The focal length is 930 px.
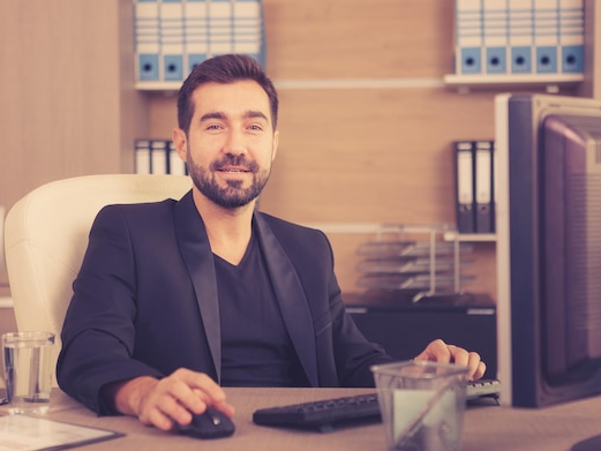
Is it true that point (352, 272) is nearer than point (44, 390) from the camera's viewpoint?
No

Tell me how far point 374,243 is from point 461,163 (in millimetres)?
414

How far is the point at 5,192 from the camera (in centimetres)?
322

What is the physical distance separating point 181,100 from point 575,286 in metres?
1.16

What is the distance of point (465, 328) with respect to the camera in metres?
2.99

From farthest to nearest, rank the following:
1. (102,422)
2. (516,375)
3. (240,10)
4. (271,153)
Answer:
(240,10) > (271,153) > (102,422) > (516,375)

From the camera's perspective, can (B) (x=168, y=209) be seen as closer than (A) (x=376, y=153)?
Yes

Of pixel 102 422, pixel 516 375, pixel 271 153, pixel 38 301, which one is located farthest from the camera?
pixel 271 153

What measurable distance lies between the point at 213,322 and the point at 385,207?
1875 mm

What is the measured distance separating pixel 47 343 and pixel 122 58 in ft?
6.76

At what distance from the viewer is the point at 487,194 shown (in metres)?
3.20

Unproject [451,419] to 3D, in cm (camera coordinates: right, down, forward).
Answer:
(17, 22, 104)

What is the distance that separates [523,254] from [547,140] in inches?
5.0

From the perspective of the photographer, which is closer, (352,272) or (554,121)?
(554,121)

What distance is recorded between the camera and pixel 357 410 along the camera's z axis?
1.19 meters

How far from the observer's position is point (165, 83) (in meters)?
3.31

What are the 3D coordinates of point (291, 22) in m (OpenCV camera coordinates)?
(-0.03, -0.76, 3.50)

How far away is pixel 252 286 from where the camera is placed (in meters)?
1.84

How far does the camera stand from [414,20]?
11.4 ft

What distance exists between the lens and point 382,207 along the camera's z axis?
349 cm

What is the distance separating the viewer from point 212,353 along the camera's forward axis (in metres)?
1.69

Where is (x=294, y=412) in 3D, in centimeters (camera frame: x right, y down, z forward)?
(-1, 23, 116)

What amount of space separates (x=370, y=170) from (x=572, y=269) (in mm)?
2497
